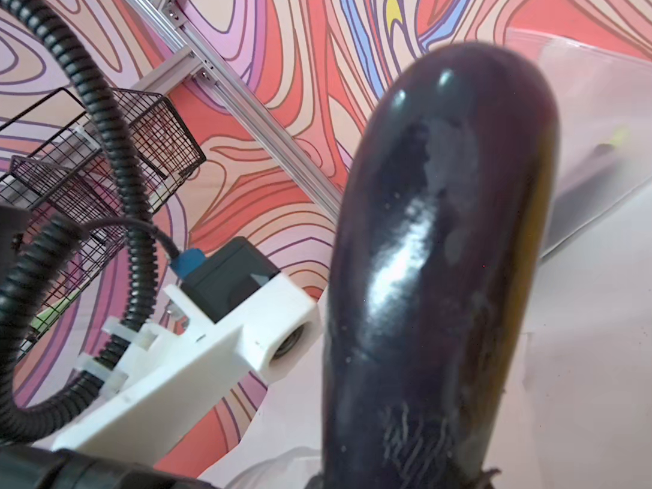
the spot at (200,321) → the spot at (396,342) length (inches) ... 4.3
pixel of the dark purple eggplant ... (438,290)
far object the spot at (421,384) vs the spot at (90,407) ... spot at (90,407)
